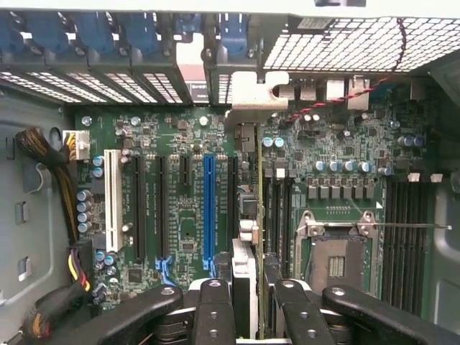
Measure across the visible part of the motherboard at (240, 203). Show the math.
True size ≈ 27.1 cm
Edges: (77, 208), (384, 199)
Size in the image = √((384 - 77)² + (208 - 199)²) = 307 px
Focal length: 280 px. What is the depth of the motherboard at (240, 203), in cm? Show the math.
Depth = focal length × true size / size in the image = 280 × 27.1 / 307 = 24.7 cm
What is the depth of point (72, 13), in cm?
11.9
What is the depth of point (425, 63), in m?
0.20
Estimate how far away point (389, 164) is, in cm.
25.4
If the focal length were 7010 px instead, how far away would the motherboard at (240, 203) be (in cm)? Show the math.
Depth = focal length × true size / size in the image = 7010 × 27.1 / 307 = 618.8 cm
